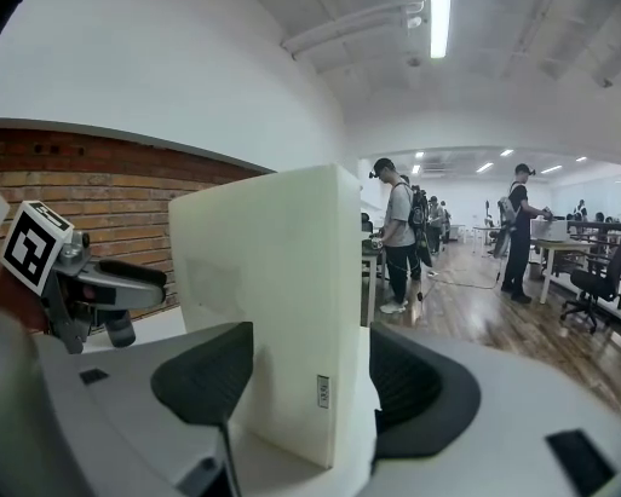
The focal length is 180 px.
- How much is the distance from the spot at (256, 109) to the spot at (367, 244)? In m, please.
- About 1.57 meters.
- How far is the spot at (230, 108) away from the spot at (395, 269)? In m, please.
- About 2.00 meters.
- please estimate depth for the spot at (367, 244)
In m, please.
- About 1.85 meters.
- Now find how far the spot at (406, 82) is from the spot at (440, 319). In m, please.
- About 3.49 meters.
- Camera distance of the spot at (440, 319)? In m, please.
- About 1.64 meters.
